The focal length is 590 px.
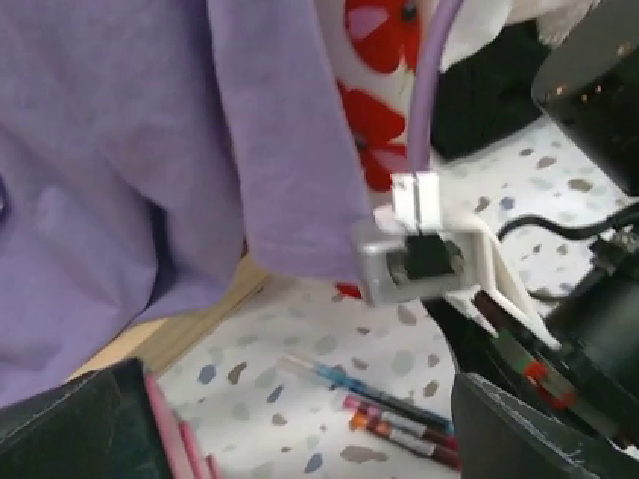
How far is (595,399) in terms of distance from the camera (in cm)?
19.5

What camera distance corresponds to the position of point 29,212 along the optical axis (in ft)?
1.26

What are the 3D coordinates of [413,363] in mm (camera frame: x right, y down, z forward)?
(69, 91, 431)

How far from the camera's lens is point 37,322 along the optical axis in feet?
1.36

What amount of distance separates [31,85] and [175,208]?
0.10m

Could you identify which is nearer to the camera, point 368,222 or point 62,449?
point 62,449

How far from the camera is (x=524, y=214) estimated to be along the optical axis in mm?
514

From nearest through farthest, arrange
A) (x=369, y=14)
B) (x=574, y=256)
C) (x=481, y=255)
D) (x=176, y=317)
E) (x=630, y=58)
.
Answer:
(x=630, y=58), (x=481, y=255), (x=369, y=14), (x=176, y=317), (x=574, y=256)

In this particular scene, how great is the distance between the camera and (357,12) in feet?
0.81

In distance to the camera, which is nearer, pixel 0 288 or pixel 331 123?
pixel 331 123

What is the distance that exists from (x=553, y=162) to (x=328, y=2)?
1.207ft

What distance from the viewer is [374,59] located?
0.840ft

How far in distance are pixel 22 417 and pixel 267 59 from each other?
14.4cm

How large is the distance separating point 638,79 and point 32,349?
1.310 feet

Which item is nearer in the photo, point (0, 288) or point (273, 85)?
point (273, 85)

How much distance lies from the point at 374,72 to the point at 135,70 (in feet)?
0.33

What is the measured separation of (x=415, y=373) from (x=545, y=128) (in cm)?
29.7

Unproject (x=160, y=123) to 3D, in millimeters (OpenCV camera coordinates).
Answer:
(-73, -52, 274)

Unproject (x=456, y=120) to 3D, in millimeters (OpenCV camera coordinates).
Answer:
(125, -108, 550)

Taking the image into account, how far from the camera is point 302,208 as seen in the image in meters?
0.25

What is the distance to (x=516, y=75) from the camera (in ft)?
1.83

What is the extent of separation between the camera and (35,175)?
1.192ft

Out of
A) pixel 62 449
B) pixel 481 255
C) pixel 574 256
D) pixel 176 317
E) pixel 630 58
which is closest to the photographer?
pixel 62 449
